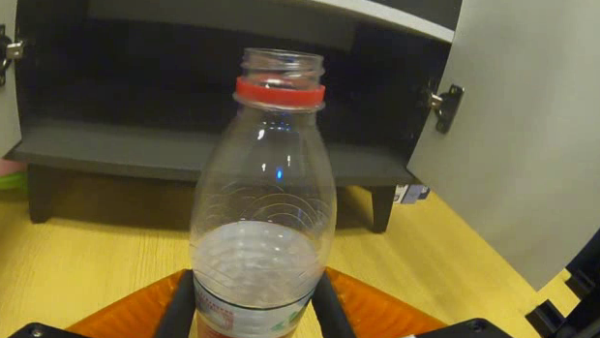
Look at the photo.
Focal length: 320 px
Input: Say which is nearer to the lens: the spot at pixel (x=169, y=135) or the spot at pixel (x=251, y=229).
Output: The spot at pixel (x=251, y=229).
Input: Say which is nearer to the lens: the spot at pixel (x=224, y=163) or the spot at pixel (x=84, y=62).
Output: The spot at pixel (x=224, y=163).
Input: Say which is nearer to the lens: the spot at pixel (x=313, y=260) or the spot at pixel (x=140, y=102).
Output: The spot at pixel (x=313, y=260).
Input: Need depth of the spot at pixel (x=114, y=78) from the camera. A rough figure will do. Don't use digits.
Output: Sixteen inches.
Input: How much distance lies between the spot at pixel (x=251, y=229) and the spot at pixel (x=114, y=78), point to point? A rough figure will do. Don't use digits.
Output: Eighteen inches.
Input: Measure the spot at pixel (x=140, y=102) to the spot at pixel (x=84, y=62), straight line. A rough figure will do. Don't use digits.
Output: Six inches.
